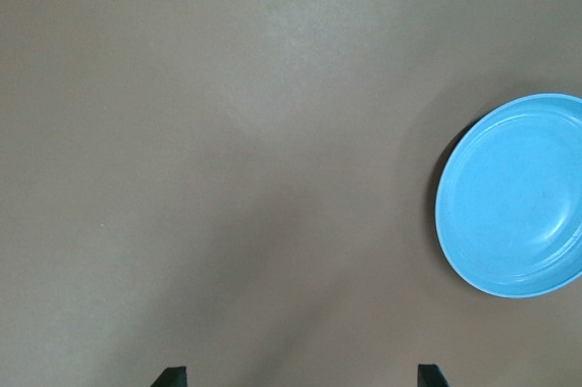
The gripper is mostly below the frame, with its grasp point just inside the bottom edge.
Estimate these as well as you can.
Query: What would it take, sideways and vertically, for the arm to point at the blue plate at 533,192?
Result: 8.6 inches to the right and 2.7 inches up in the gripper's own frame.
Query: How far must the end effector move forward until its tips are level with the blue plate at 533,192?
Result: The blue plate at 533,192: 9.3 inches.
